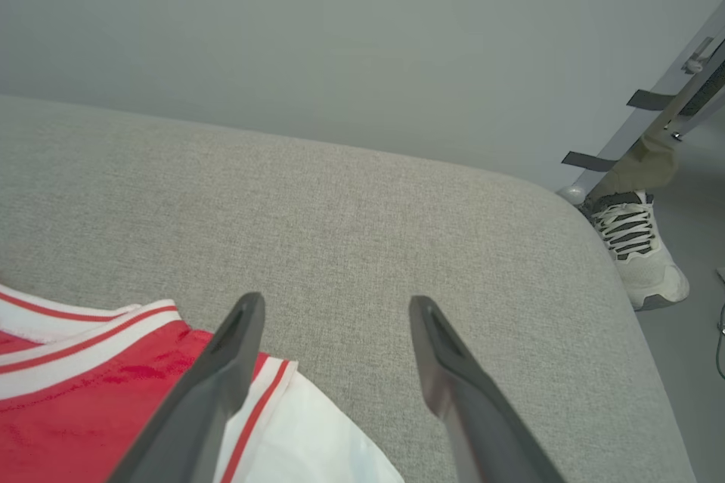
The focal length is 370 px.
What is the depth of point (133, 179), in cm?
27.2
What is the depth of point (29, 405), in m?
0.16
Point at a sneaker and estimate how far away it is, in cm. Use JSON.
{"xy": [624, 221], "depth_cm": 63.0}
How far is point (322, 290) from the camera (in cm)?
23.1
